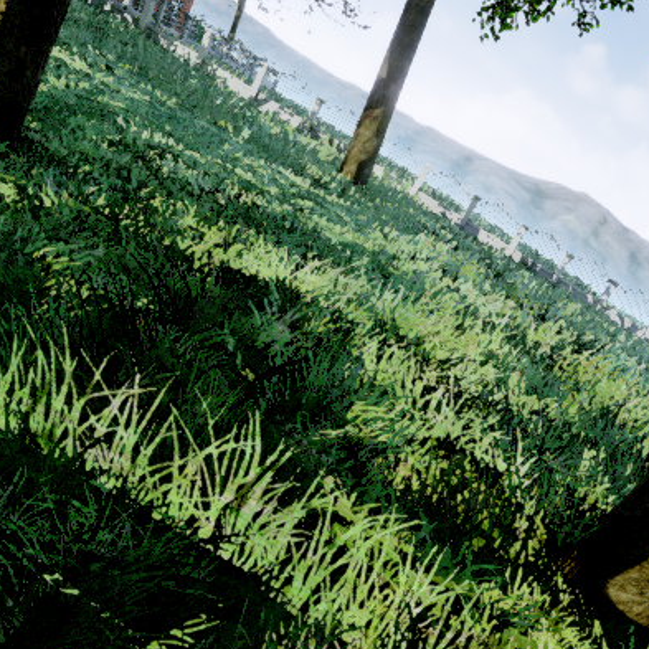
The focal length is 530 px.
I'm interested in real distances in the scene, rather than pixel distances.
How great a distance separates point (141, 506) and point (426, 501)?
189 cm

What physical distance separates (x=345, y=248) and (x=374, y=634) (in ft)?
28.4

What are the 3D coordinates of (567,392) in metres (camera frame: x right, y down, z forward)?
(4.06, 1.13, 8.24)

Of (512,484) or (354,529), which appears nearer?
(354,529)

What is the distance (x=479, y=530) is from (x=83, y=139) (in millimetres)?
8034

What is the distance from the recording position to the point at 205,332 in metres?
5.02

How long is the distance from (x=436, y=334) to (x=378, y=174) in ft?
74.1

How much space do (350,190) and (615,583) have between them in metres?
16.4

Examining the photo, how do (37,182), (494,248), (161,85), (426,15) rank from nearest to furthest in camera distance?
(37,182)
(161,85)
(426,15)
(494,248)

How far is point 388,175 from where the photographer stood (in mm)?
29134

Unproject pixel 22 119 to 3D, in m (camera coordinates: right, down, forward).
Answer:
(-3.46, -2.36, 7.03)

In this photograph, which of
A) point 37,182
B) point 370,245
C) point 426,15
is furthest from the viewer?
point 426,15

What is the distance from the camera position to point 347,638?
103 inches

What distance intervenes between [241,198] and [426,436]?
21.9 feet

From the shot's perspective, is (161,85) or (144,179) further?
(161,85)

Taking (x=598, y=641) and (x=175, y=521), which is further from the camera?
(x=598, y=641)

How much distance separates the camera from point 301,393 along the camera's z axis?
465 centimetres

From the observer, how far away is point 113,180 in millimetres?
7885

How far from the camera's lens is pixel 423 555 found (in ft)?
11.8

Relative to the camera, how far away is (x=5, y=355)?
3488 mm

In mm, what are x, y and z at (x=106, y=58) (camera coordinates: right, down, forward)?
(-6207, -7719, 17405)

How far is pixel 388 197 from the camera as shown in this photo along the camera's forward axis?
75.7ft

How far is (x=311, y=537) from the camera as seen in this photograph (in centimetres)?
341
